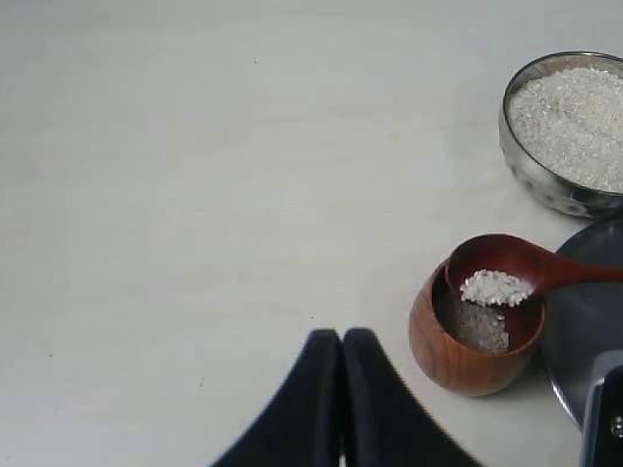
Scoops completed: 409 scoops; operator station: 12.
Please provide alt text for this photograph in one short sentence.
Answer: A dark red spoon holding white grains rests over a brown cup, near a metal bowl of grains and a dark dish on a pale table.
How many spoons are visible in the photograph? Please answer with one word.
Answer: One
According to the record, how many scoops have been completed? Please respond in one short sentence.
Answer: The record states that 409 scoops have been completed.
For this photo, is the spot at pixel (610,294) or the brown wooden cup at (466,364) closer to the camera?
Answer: brown wooden cup at (466,364)
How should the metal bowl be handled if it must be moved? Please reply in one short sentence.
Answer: It should be kept level and moved slowly so that the white grains do not spill.
